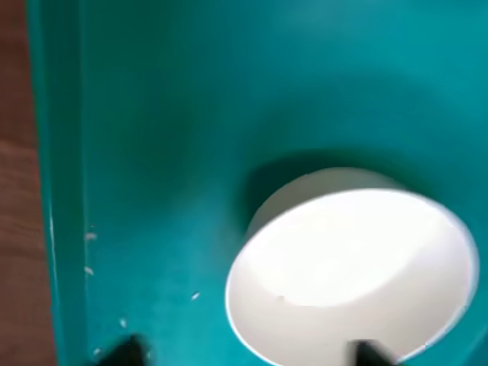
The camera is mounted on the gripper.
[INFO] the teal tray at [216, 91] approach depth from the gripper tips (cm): 12.2
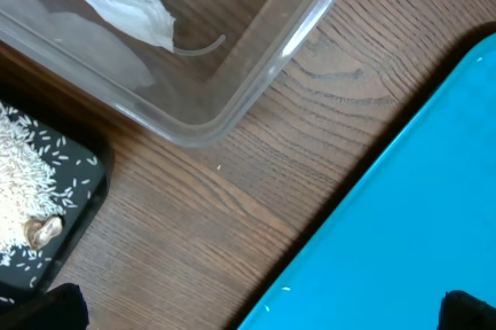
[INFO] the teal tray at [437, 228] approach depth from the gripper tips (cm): 18.4
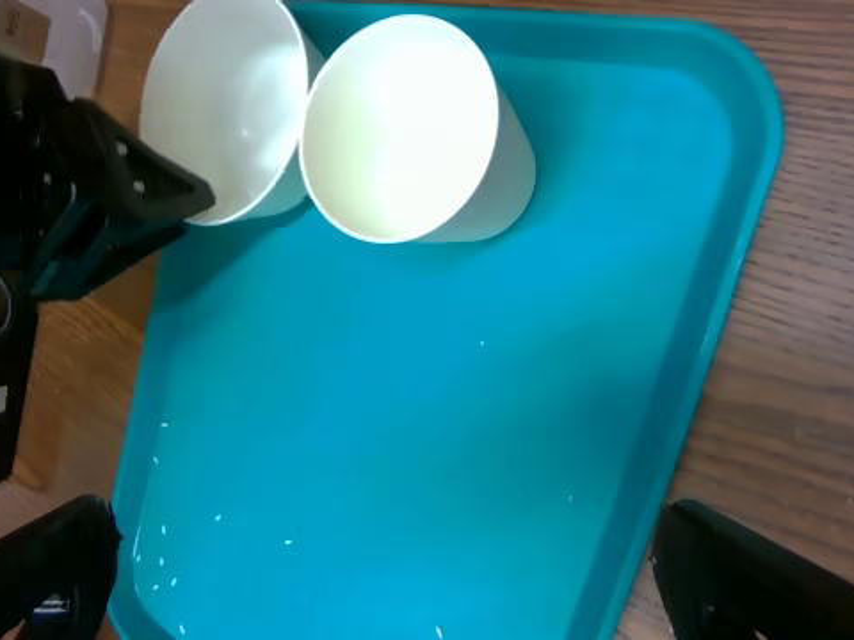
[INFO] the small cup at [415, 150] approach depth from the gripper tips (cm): 12.7
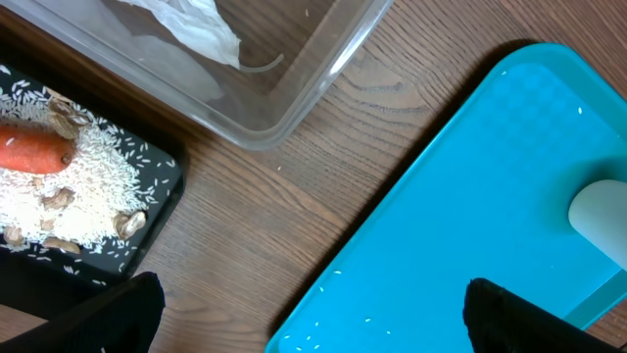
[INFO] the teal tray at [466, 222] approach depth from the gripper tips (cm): 18.4
